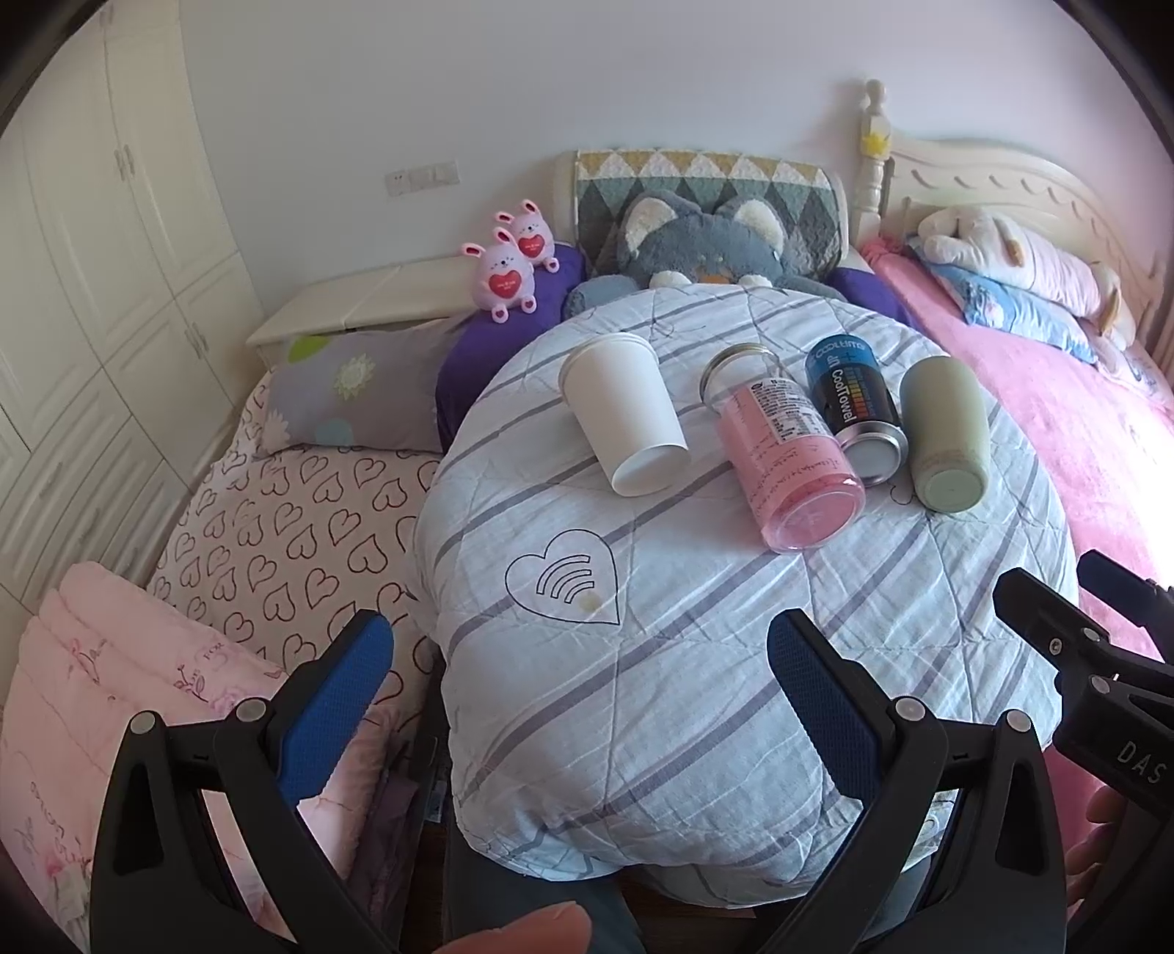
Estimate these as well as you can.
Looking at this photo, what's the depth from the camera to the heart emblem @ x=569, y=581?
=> The camera is 25.6 centimetres from the heart emblem @ x=569, y=581.
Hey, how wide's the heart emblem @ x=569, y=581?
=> Somewhere near 6.5 centimetres.
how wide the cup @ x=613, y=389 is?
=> I'd say 5.9 centimetres.
